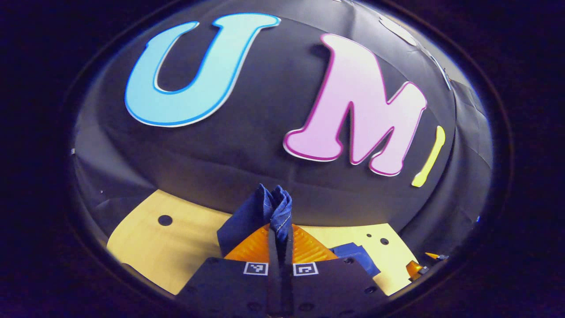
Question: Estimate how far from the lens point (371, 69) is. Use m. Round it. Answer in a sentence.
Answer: Point (371, 69) sits 0.18 m from the camera.

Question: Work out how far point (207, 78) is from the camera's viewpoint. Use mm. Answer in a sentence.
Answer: The camera sees point (207, 78) at a depth of 199 mm.

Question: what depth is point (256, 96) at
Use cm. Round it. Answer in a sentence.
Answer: Point (256, 96) sits 23 cm from the camera.

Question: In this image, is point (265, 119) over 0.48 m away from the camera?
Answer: Nope

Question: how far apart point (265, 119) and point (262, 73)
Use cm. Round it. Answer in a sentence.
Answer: The actual distance between point (265, 119) and point (262, 73) is close to 11 cm.

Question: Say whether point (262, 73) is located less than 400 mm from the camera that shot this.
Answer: Yep

